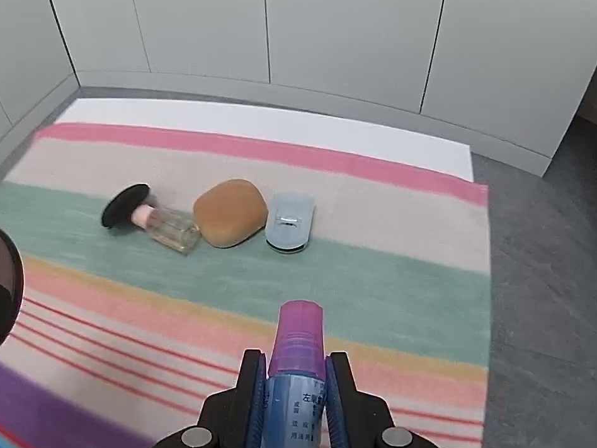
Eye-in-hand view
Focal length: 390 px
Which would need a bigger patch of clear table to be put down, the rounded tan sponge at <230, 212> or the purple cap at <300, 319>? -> the rounded tan sponge
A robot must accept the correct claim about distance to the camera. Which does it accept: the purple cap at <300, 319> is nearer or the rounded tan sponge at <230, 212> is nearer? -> the purple cap is nearer
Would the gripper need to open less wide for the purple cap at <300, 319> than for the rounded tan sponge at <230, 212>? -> yes
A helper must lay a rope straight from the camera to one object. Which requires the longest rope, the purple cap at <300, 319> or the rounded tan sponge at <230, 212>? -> the rounded tan sponge
